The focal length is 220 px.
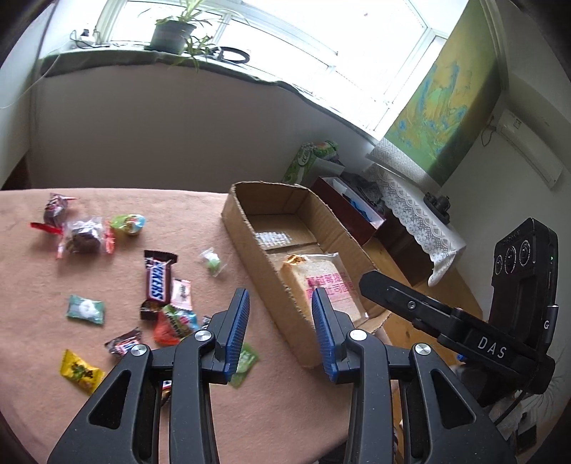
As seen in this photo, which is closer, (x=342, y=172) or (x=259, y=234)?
(x=259, y=234)

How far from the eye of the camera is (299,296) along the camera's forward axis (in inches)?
10.05

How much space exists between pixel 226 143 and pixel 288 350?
727 mm

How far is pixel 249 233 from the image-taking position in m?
0.252

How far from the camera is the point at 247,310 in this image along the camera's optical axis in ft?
0.367

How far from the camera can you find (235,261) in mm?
290

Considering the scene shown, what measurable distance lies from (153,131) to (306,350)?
0.733 metres

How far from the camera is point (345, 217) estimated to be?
0.813 meters

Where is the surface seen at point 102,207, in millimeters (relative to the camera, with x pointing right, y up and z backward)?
(-253, 43, -233)

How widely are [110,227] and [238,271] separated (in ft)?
0.593

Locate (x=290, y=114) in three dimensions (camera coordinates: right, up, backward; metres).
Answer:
(0.036, 0.474, -0.753)

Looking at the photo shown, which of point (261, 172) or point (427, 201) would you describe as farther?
point (427, 201)

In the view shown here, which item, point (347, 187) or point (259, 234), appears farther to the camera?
point (347, 187)

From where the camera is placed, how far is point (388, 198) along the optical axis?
3.651ft

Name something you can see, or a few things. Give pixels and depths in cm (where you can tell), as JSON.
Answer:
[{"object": "open cardboard box", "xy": [250, 250], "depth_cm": 26.2}, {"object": "bagged bread slice", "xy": [321, 282]}, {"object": "pink cloth", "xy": [54, 357]}]

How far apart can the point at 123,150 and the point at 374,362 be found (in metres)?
0.815

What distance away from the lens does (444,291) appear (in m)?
1.203

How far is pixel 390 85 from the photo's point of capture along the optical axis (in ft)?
5.075
